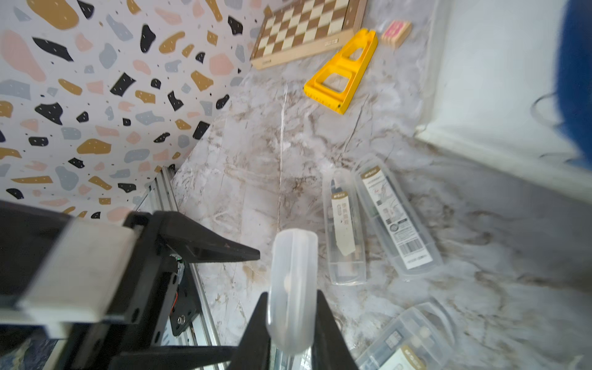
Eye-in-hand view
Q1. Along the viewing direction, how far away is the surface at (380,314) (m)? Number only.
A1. 0.22

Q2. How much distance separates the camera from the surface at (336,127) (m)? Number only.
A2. 0.33

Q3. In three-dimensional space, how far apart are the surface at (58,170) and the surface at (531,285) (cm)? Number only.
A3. 82

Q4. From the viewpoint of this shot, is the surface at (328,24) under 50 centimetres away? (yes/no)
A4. Yes

